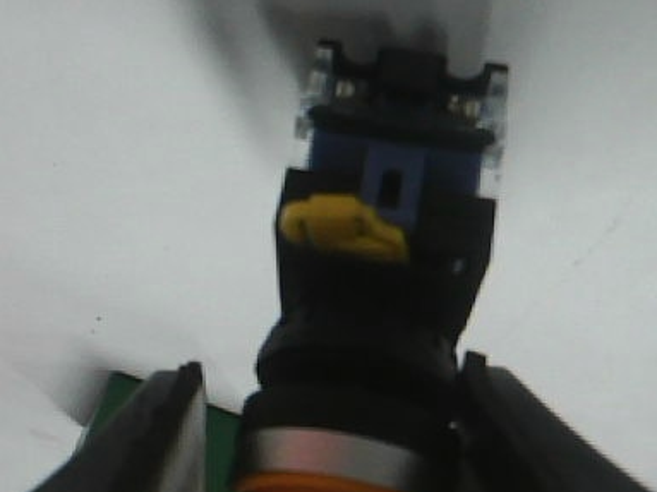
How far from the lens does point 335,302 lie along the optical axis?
11.1 cm

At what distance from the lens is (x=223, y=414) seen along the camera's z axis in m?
0.245

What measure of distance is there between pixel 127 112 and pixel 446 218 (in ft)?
0.254

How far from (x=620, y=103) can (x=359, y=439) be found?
72 mm

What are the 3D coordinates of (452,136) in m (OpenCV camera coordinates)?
(0.016, -0.015, 0.112)

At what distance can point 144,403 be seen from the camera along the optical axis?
11.0 cm

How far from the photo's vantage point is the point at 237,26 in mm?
138

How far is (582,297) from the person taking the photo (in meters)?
0.174

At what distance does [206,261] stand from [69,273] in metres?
0.041

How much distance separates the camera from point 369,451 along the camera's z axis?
0.095 m

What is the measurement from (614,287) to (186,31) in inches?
3.79

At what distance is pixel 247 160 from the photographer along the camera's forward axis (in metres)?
0.164

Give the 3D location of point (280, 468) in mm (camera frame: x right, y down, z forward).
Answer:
(-5, 25, 95)

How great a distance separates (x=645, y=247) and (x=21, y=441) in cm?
24.0

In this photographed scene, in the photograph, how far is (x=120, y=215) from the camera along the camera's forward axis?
18.7 cm

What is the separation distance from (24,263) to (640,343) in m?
0.148

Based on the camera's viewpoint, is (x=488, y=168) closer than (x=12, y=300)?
Yes

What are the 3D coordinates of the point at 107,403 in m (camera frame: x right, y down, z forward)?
(-0.063, 0.045, 0.241)

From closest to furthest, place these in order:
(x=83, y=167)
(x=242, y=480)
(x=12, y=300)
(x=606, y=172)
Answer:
1. (x=242, y=480)
2. (x=606, y=172)
3. (x=83, y=167)
4. (x=12, y=300)

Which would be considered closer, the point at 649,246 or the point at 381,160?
the point at 381,160

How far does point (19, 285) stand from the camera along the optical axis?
0.222 metres

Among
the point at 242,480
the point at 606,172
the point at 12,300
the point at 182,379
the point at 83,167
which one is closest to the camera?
the point at 242,480

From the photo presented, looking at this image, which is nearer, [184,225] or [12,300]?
[184,225]
